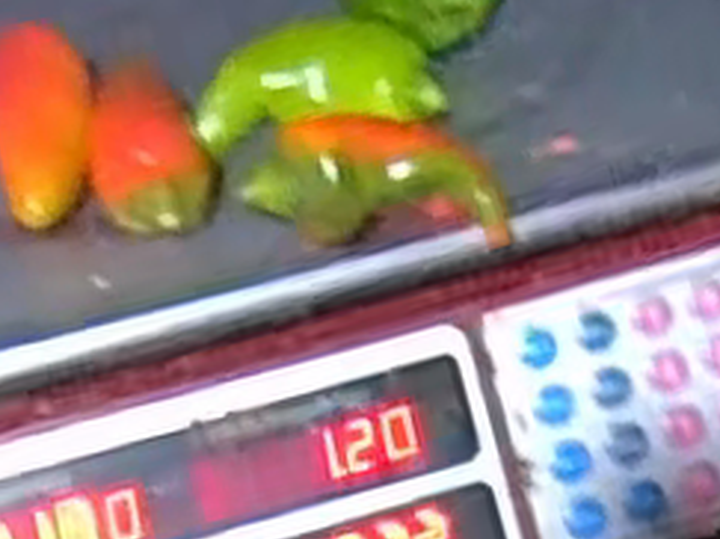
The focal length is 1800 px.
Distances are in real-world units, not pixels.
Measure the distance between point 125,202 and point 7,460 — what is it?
0.276 ft

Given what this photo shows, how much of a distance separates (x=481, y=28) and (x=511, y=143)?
2.05 inches

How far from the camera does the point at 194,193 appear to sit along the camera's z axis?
21.36 inches

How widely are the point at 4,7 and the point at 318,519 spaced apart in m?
0.213

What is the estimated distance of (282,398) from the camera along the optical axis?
21.56 inches

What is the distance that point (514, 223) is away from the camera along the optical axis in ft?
1.823

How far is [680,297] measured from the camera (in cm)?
56.4

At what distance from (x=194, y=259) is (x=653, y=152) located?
150mm

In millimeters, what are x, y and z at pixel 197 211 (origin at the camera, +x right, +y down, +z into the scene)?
(-49, -17, 543)

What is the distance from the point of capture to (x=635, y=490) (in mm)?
560

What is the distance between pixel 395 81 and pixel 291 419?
110 mm

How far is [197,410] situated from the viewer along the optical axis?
0.543 meters

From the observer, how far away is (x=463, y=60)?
0.591m

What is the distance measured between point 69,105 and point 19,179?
0.029 metres

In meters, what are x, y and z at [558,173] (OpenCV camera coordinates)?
(0.062, -0.030, 0.564)

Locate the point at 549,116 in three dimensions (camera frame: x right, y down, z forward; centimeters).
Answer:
(6.1, -4.9, 57.7)

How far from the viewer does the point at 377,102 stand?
0.558 meters

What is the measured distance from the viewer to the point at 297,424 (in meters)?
0.549
